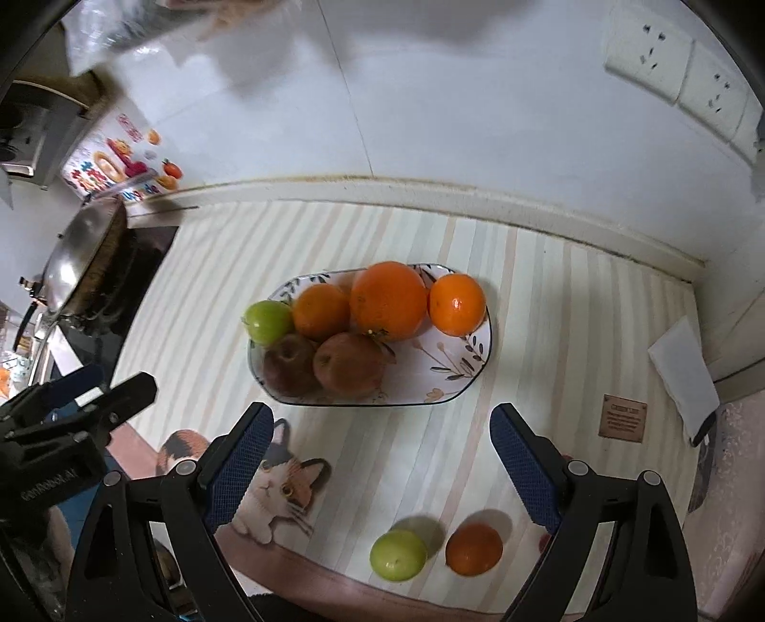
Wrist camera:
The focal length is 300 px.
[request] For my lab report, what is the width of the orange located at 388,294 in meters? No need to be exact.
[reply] 0.07 m.
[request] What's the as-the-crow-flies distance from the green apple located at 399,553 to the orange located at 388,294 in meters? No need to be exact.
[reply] 0.24 m.
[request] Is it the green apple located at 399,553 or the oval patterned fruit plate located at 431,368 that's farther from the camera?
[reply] The oval patterned fruit plate.
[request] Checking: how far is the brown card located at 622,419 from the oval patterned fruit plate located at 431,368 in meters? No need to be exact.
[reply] 0.24 m.
